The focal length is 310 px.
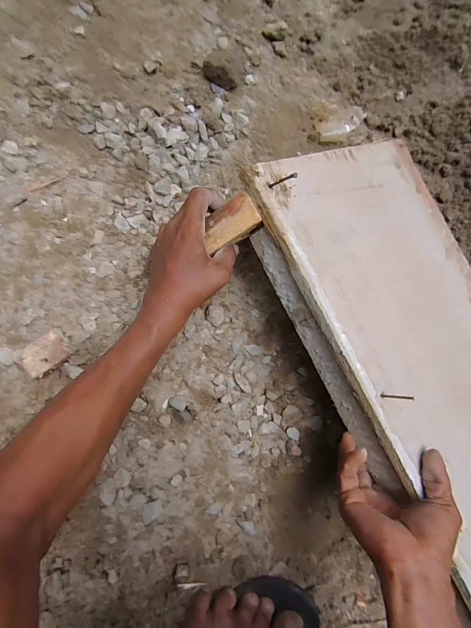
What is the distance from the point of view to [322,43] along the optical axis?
54.3cm

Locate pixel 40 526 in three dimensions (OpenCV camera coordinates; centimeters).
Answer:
(-13.0, 14.2, 19.2)

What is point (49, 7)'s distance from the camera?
46.9 centimetres

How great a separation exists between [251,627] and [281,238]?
42.0 centimetres

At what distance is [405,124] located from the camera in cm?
55.3

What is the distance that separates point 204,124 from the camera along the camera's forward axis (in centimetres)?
47.8

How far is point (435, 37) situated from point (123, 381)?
0.685m

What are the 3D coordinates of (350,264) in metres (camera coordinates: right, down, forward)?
(0.124, -0.052, 0.356)

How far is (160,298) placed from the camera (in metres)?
0.295

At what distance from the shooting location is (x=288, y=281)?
33.6 centimetres

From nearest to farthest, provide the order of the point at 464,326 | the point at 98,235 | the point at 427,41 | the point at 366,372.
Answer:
1. the point at 366,372
2. the point at 98,235
3. the point at 464,326
4. the point at 427,41

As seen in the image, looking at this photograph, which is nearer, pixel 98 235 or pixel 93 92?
pixel 98 235

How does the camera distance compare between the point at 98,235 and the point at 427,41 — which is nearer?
the point at 98,235

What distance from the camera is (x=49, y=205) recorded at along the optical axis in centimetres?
41.2

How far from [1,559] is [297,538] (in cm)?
34.7

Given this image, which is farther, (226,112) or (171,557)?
(226,112)

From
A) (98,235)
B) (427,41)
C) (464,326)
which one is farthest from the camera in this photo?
(427,41)

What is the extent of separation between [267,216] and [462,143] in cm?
42.9

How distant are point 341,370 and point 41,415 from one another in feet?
0.897

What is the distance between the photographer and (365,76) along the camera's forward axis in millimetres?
546

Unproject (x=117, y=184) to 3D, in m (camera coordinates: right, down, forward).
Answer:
(-0.164, -0.178, 0.436)

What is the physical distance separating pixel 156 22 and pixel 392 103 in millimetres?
390

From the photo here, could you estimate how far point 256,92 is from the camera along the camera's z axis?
516mm
